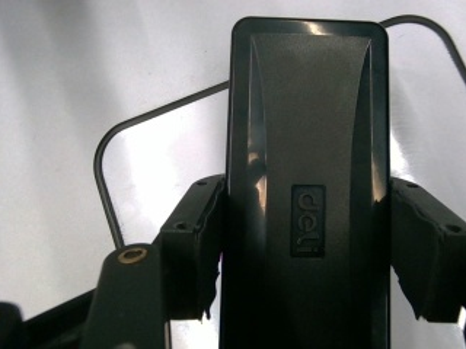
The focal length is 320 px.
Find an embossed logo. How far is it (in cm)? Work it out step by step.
Pixel: (307, 194)
Edges: (307, 185), (307, 256)
Size in pixels = 256 - 185 = 71 px
Actual size ≈ 1.8 cm
Distance from the camera = focal length * actual size / size in pixels = 320 * 1.8 / 71 = 8.1 cm
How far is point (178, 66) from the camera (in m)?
0.14
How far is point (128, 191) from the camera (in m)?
0.13
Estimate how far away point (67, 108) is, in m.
0.14
